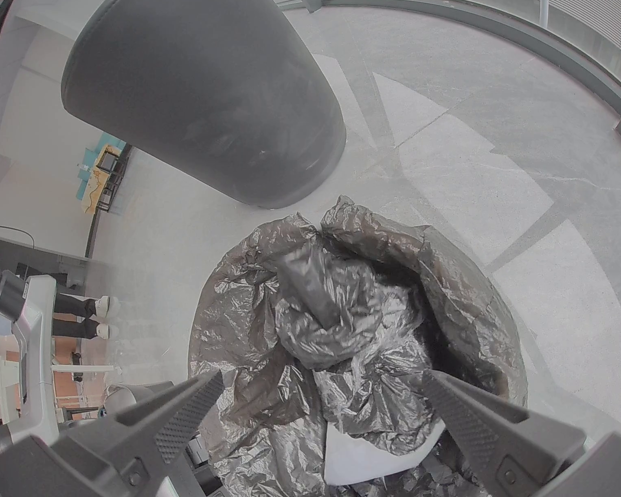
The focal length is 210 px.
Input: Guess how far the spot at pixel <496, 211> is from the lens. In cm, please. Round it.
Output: 25 centimetres
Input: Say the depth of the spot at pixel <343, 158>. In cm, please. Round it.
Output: 43 centimetres
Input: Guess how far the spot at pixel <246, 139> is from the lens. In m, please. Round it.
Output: 0.27 metres
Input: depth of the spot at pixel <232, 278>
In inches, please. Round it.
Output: 6 inches
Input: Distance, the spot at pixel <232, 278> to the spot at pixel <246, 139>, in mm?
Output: 217 millimetres
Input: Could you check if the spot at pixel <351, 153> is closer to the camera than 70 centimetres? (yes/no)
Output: yes
